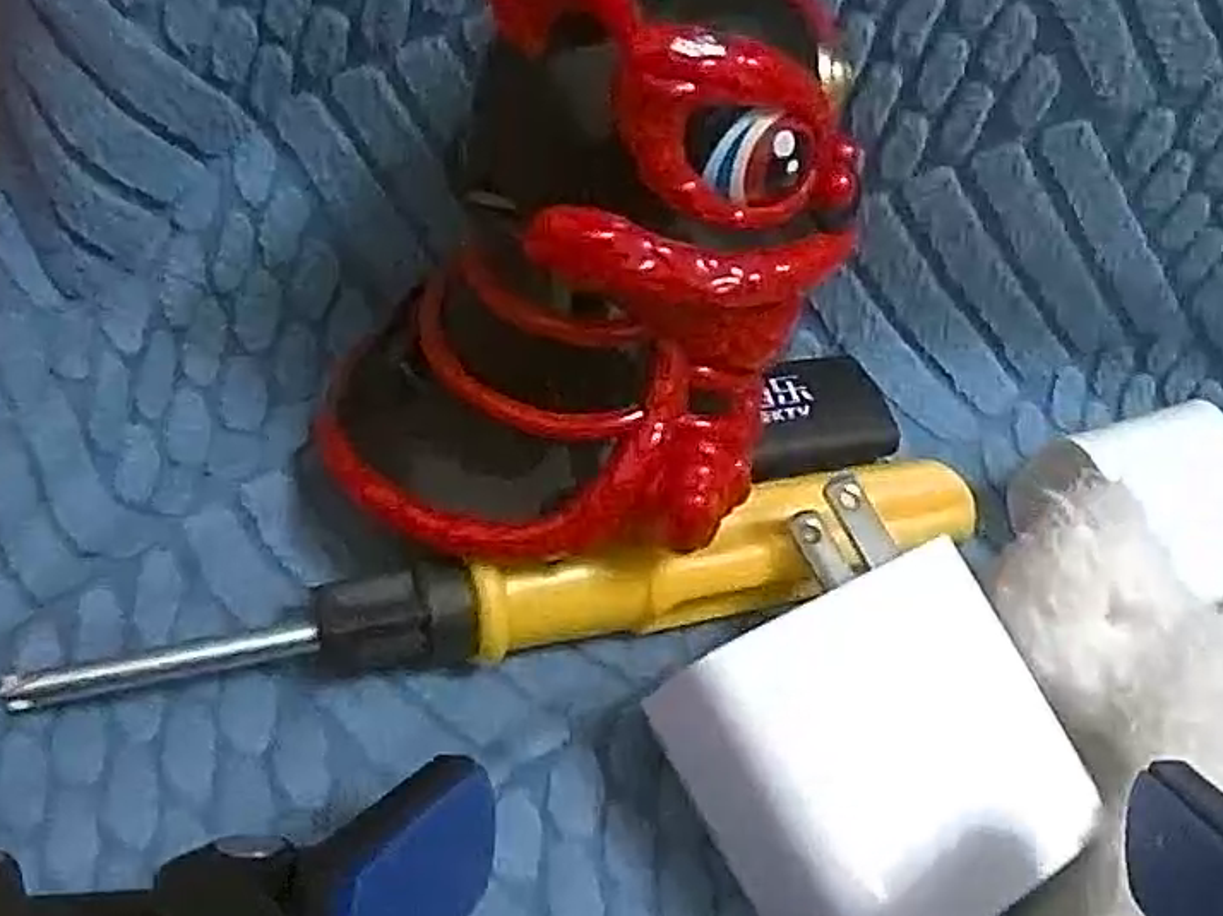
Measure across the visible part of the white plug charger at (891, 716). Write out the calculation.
Physical span ≈ 5.1 cm
Edge pixels: (706, 827), (1013, 645)
Span in the image = √((1013 − 706)² + (827 − 645)²) = 357 px
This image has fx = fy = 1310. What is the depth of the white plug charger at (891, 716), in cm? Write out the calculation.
Depth = focal length × physical span ÷ span in the image = 1310 × 5.1 ÷ 357 = 18.7 cm
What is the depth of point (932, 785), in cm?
17.6
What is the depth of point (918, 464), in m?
0.230
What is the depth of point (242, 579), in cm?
18.6
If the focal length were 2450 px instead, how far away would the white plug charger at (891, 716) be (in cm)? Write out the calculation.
Depth = focal length × physical span ÷ span in the image = 2450 × 5.1 ÷ 357 = 35.0 cm
